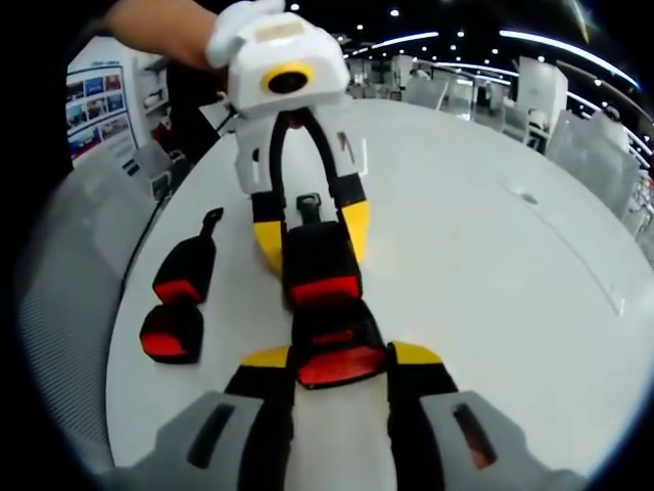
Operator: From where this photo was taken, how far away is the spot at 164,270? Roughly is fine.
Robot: Looks like 145 millimetres.
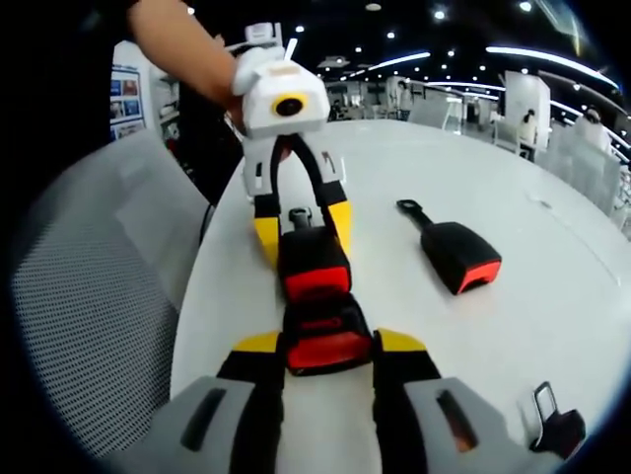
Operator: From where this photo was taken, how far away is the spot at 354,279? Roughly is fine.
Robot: Looks like 169 millimetres.
